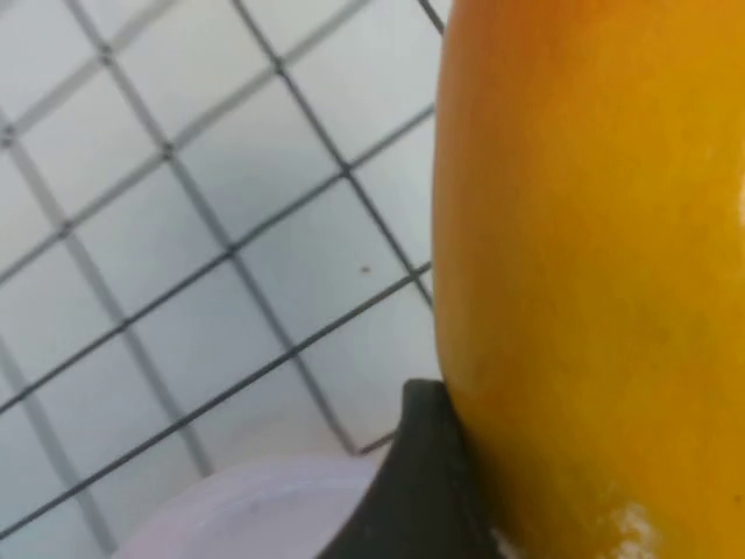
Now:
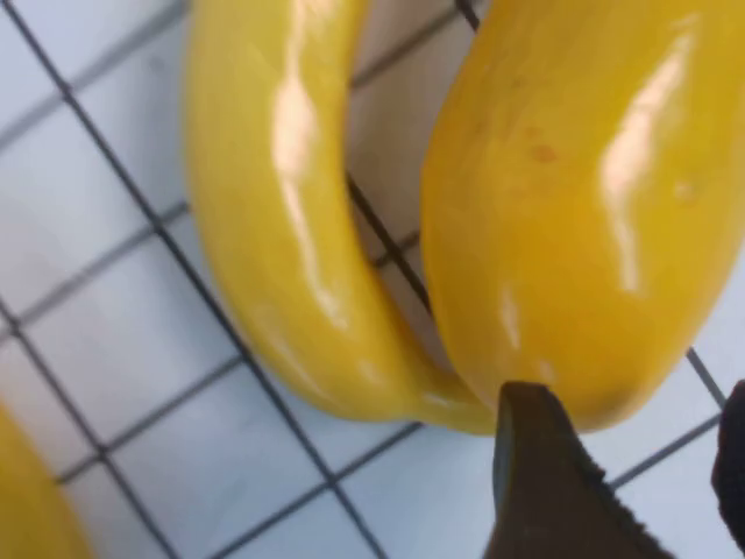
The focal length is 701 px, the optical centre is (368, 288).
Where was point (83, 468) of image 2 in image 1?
out of view
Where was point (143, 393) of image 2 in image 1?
out of view
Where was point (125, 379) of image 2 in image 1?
out of view
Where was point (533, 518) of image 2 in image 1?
on the gripper
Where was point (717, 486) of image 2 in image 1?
on the gripper
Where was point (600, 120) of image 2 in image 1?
out of view
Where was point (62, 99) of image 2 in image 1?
out of view
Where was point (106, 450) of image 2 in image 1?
out of view
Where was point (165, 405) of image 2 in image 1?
out of view
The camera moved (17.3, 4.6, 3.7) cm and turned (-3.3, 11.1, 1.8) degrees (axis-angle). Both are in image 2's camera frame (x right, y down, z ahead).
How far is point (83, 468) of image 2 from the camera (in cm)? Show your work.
In image 1: out of view, so can't triangulate
Depth ≈ 18.8 cm
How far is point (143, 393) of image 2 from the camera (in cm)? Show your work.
In image 1: out of view, so can't triangulate
Depth ≈ 18.5 cm
